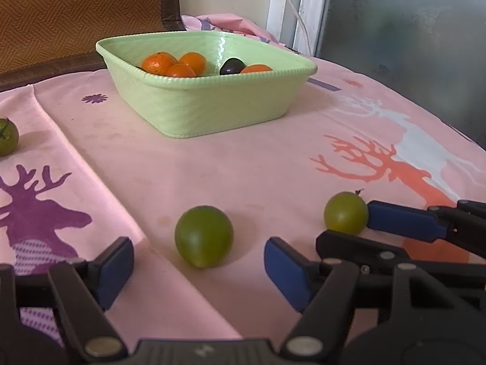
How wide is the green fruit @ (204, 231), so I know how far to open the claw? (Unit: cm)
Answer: 2.8 cm
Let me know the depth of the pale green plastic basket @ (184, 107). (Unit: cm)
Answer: 23.7 cm
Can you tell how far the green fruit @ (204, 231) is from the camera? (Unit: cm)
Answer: 15.2 cm
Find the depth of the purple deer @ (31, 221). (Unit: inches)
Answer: 6.8 in
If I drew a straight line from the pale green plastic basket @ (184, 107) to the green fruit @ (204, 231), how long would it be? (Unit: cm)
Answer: 11.1 cm
